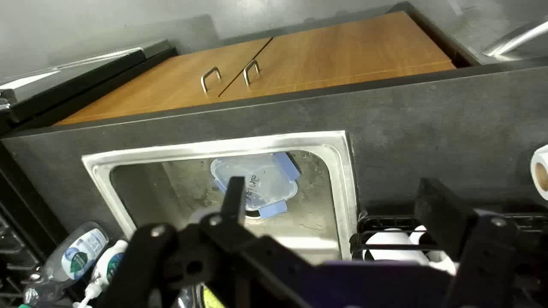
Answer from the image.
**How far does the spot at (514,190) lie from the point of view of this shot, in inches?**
20.8

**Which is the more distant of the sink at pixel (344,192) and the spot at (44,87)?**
spot at (44,87)

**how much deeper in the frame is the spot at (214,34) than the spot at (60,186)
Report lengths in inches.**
24.5

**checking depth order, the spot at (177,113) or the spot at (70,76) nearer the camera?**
spot at (177,113)

